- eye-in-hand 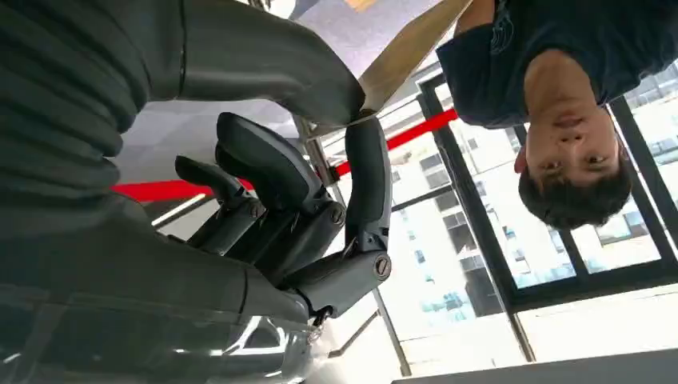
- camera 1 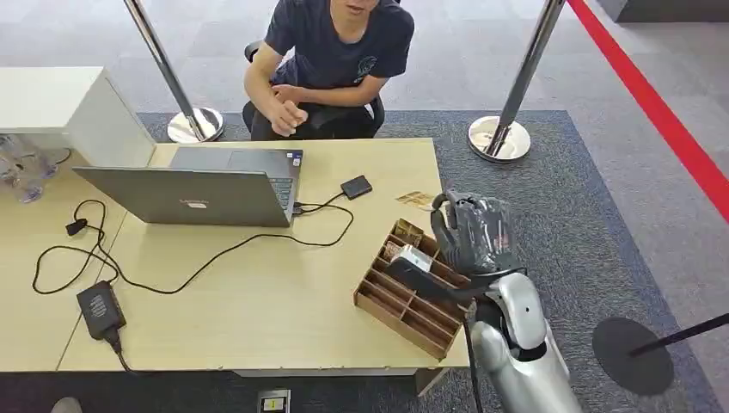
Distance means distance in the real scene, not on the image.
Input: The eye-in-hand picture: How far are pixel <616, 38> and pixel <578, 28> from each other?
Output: 0.062 m.
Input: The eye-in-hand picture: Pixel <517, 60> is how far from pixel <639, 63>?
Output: 0.189 m.
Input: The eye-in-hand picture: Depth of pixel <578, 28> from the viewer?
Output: 0.588 m.
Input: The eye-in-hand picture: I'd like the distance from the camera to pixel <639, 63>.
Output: 0.586 m.
